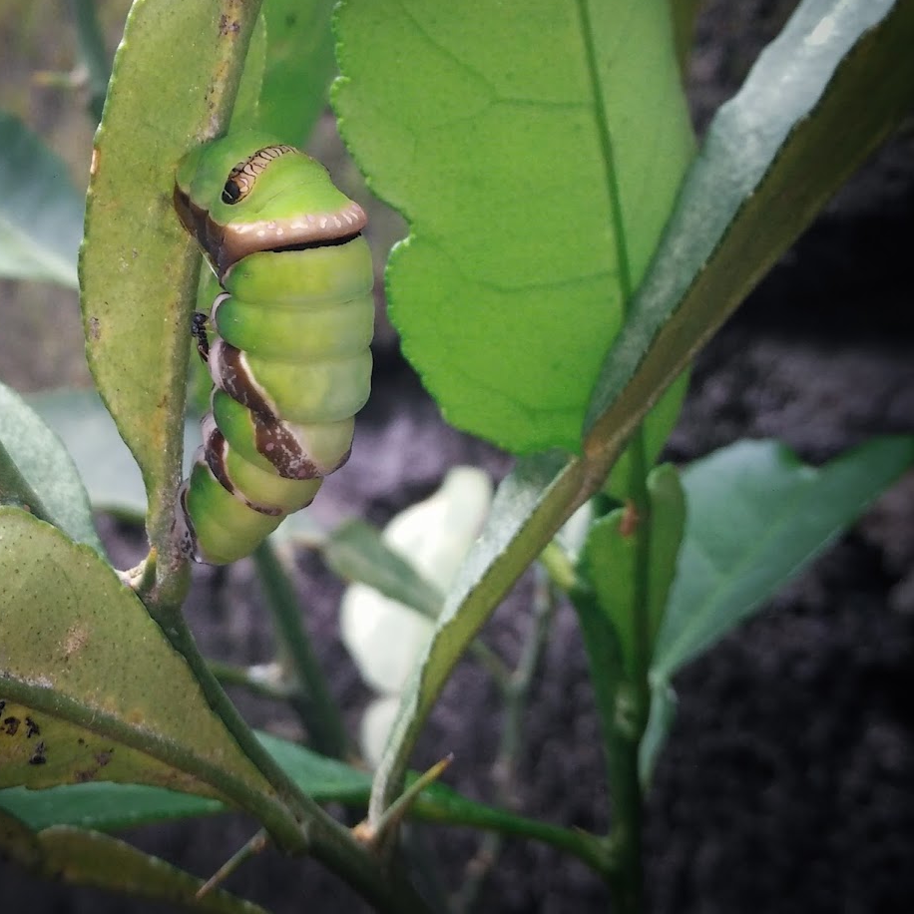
the caterpillar body segment located at (274, 334) measured width: 0.016 metres
